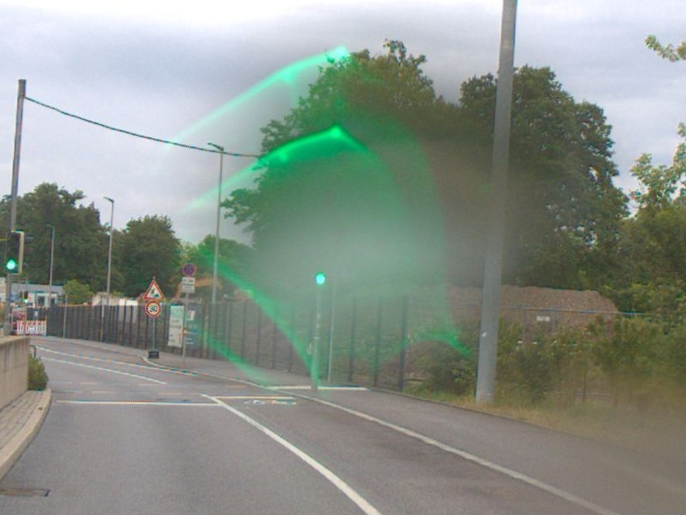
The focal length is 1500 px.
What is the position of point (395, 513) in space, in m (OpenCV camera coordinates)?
(0.42, 1.98, 12.17)

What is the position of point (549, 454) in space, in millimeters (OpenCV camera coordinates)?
(2425, 2221, 17864)

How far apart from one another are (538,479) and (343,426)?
7790mm

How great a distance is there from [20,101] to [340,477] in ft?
66.8

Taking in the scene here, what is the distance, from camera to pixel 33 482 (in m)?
13.7

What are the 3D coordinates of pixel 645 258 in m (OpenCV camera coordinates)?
(7.01, 0.04, 35.63)

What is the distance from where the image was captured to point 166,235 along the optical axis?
5751 cm

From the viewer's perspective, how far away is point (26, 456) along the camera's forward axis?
53.4 ft

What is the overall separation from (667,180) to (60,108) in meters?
14.2

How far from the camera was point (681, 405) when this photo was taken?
23.2 meters

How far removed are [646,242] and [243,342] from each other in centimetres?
2152

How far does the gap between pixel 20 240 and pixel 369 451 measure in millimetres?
17062

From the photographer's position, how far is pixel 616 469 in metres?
16.1

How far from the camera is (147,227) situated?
57.3m

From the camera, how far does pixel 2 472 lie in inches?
538

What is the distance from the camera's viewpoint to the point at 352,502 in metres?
12.9

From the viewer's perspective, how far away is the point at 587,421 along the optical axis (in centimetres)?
2457
